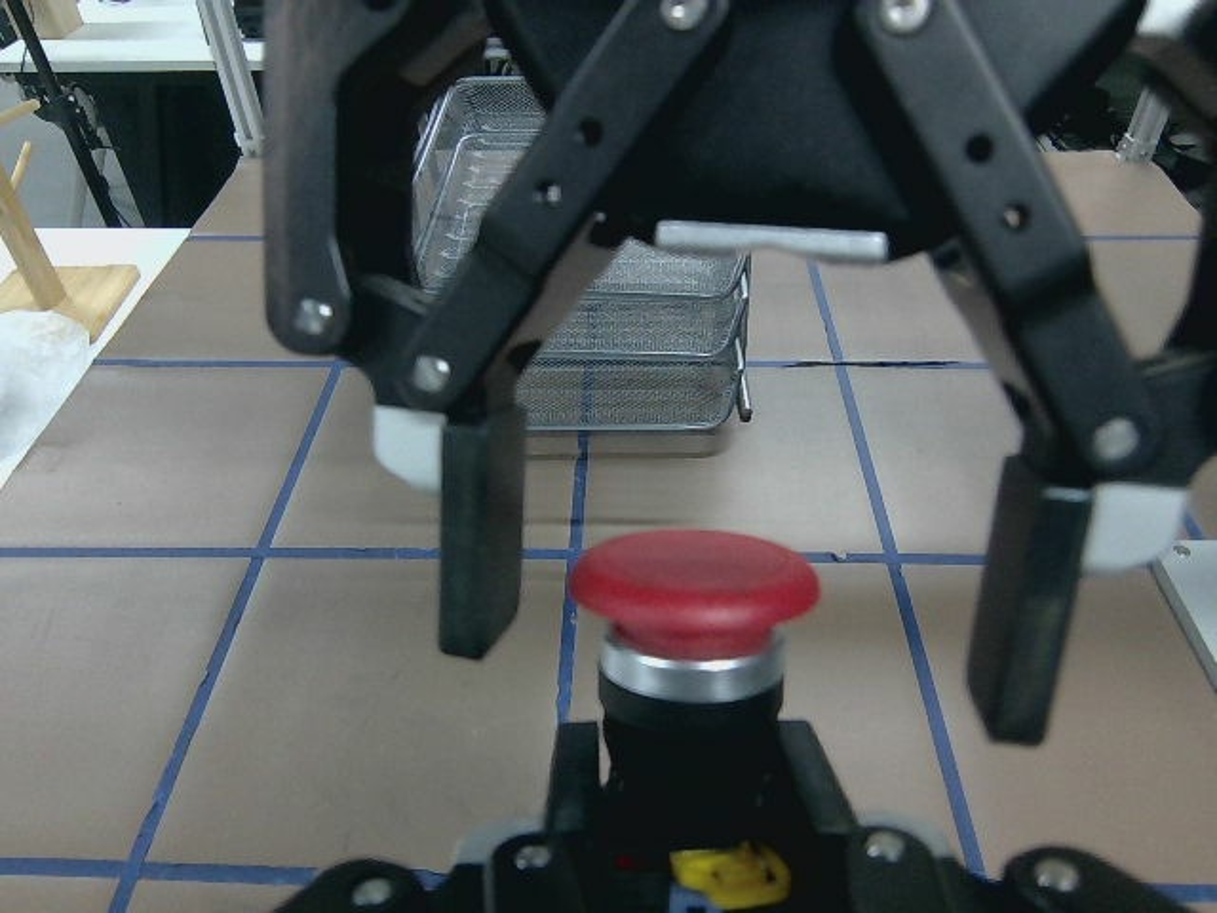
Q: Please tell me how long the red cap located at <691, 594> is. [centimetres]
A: 3.7cm
